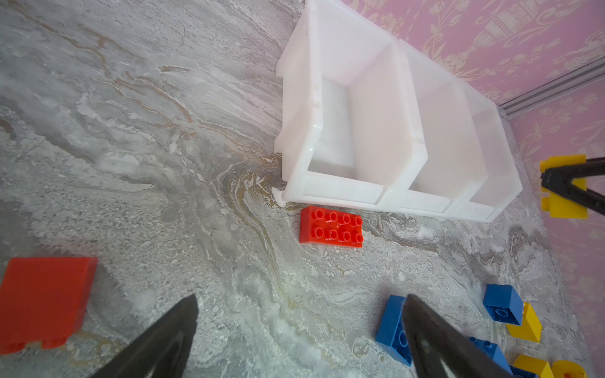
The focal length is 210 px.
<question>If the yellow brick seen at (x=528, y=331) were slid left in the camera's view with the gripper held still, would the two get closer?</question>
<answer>Yes</answer>
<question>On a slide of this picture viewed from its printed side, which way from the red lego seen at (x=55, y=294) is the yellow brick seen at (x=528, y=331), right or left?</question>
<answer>Right</answer>
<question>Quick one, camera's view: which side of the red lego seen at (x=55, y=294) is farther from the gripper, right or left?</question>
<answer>Left</answer>
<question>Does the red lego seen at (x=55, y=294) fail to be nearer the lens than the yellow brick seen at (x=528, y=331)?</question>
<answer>No</answer>
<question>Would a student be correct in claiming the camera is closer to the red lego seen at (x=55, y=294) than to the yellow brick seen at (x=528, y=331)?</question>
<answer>Yes</answer>
